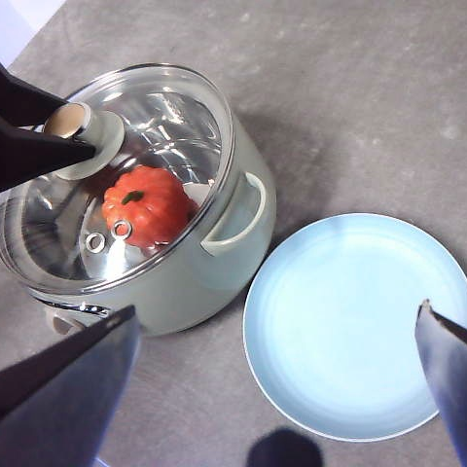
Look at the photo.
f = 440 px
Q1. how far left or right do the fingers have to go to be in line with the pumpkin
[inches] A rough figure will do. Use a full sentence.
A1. Measured left/right from the fingertips, the pumpkin sits 5 inches to the left.

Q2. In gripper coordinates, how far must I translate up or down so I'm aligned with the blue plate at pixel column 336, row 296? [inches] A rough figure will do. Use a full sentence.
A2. The up/down offset of the blue plate at pixel column 336, row 296 from the tool axis, in the tool frame, is 5 inches down.

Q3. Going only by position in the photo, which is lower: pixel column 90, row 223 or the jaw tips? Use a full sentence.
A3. The jaw tips are lower in the photo.

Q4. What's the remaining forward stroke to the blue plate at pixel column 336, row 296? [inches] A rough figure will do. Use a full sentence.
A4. In the gripper's forward direction, the gap from the tips to the blue plate measures 10 inches.

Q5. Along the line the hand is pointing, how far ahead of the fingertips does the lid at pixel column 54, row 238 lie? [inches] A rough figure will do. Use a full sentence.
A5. Only counting the approach direction, the lid at pixel column 54, row 238 is forward of the fingertip plane by 11 inches.

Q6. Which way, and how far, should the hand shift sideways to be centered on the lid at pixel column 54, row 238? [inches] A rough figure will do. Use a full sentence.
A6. The sideways correction needed to align the end effector with the lid at pixel column 54, row 238 is 8 inches to the left.

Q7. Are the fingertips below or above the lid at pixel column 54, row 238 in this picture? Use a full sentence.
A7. The fingertips appear below the lid at pixel column 54, row 238 in the picture.

